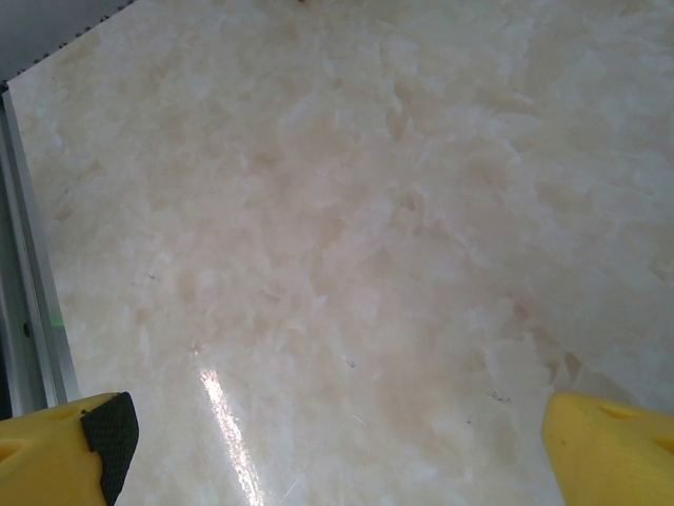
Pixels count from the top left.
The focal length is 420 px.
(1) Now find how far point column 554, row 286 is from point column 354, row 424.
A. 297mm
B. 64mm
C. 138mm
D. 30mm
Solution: C. 138mm
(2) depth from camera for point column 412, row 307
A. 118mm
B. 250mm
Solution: B. 250mm
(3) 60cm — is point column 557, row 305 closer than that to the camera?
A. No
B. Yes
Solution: B. Yes
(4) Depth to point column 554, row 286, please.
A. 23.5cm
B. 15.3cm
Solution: A. 23.5cm
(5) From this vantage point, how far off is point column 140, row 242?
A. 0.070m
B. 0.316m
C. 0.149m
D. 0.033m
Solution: B. 0.316m
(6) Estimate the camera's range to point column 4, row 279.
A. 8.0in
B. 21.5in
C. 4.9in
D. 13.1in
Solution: D. 13.1in
